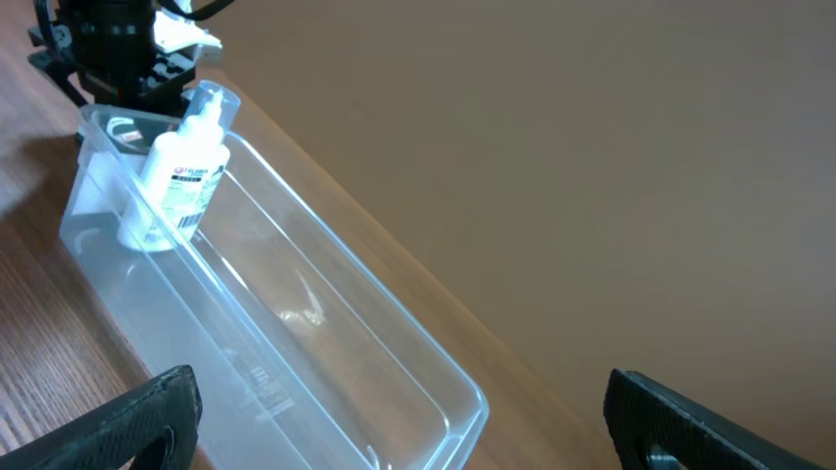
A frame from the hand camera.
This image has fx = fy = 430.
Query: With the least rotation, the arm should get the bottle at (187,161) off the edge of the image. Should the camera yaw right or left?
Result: Right
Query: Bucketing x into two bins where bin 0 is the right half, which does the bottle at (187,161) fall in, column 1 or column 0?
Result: Column 1
